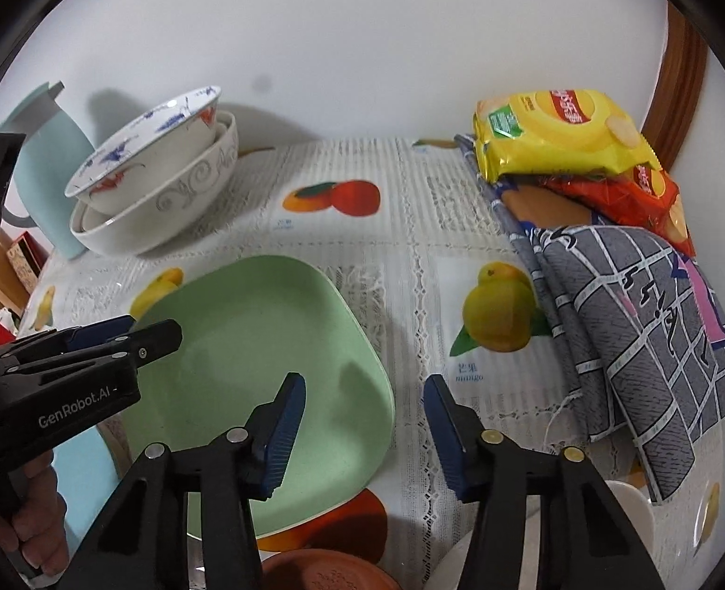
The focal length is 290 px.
Input: How far is the pale green square plate at pixel (260,363) from me, looking through this camera? Roughly is fine. Answer in a sentence.
Output: In camera coordinates, the pale green square plate at pixel (260,363) has a depth of 6 in.
Input: Looking at this photo, is the point at (539,432) or the point at (314,251) farther from where the picture was taken? Answer in a sentence.
Output: Between the point at (539,432) and the point at (314,251), the one lying at greater depth is the point at (314,251).
Input: Find the depth of the point at (592,289). Roughly is fine. Answer in a sentence.
Output: From where the picture was taken, the point at (592,289) is about 5 in away.
Input: Compute the depth of the point at (145,258) in camera coordinates. Roughly is fine. Answer in a sentence.
Output: The point at (145,258) has a depth from the camera of 8 in.
Input: The point at (272,157) — depth? Roughly is fine. Answer in a sentence.
Output: From where the picture was taken, the point at (272,157) is about 11 in away.
